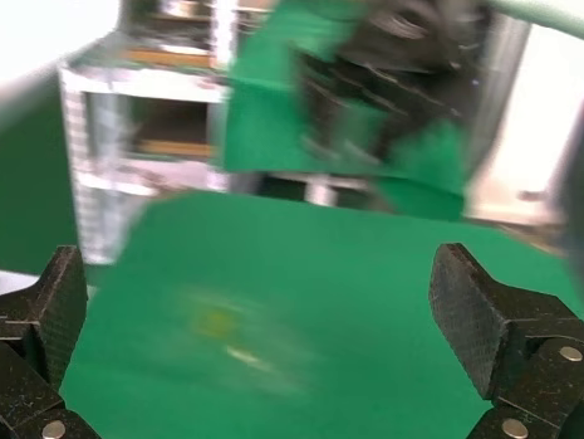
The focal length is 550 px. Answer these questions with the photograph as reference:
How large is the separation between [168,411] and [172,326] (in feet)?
0.370

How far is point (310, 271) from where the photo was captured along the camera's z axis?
694 millimetres

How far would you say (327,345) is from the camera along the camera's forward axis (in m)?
0.593

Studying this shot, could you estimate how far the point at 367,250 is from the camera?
73.4cm

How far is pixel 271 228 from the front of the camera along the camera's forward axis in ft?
2.506

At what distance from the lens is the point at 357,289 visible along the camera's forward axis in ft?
2.199

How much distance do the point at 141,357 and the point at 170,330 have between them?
0.048m

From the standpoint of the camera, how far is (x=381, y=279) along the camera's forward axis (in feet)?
2.258

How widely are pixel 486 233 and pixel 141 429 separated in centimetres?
52.6

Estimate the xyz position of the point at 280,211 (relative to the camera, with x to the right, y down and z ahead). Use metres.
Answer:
(-0.019, -0.011, 0.800)

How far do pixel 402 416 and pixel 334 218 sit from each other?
0.328 meters

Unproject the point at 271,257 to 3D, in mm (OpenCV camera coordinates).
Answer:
(-28, 49, 711)

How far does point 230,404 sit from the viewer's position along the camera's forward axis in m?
0.519

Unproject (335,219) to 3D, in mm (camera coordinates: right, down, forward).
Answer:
(59, 0, 792)

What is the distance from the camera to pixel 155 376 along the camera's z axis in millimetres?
537

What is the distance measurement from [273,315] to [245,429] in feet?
0.503

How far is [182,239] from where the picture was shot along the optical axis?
0.728 m

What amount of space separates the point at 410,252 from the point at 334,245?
0.097 m
